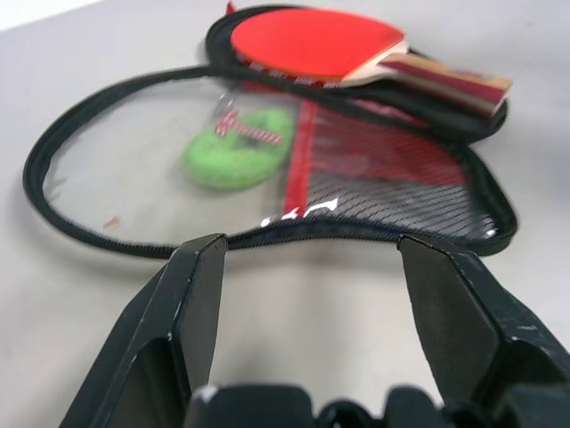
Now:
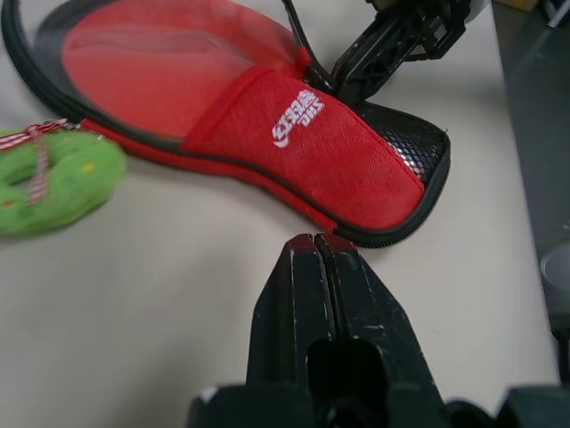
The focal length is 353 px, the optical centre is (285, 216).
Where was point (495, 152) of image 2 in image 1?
out of view
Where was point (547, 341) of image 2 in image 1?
out of view
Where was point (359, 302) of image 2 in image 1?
on the gripper
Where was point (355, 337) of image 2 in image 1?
on the gripper
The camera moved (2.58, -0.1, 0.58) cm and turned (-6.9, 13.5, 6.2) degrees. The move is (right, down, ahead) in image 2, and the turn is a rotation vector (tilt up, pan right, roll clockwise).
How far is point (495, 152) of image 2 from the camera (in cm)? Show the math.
In image 1: out of view, so can't triangulate
Estimated depth ≈ 25.2 cm
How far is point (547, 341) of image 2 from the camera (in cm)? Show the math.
In image 1: out of view, so can't triangulate
Estimated depth ≈ 17.2 cm
